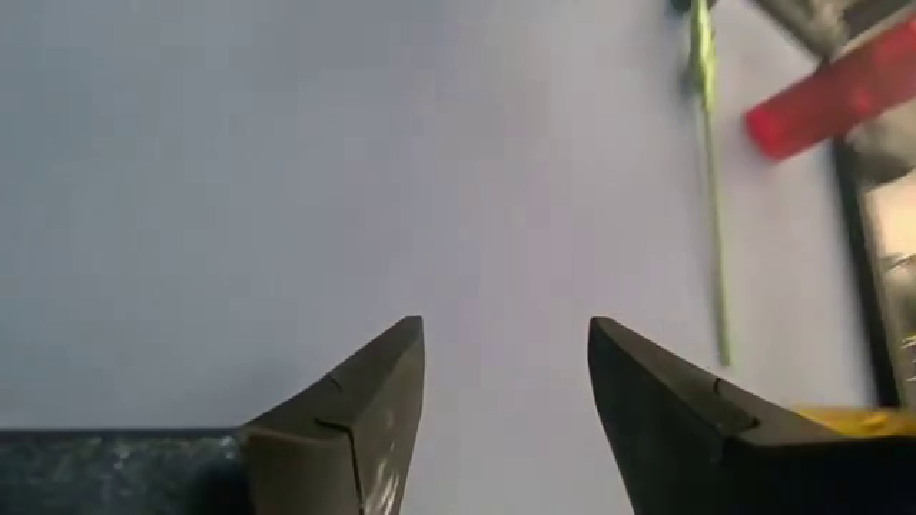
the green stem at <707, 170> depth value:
33.3 cm
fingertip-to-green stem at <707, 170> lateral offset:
right: 16.5 cm
